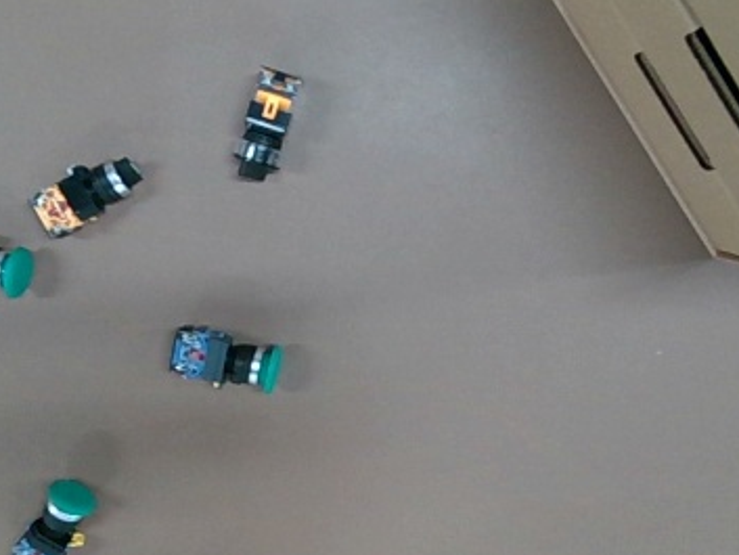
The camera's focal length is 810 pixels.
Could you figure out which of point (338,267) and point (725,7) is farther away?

Point (338,267).

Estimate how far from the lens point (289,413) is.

~62.4 centimetres.

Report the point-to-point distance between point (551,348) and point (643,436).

~10.3 centimetres.

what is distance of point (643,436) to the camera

~63.8 centimetres.

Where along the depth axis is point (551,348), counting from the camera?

~62.6 centimetres.

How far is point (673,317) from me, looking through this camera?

~62.6 centimetres.

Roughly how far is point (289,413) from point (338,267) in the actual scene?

~12.0 centimetres.

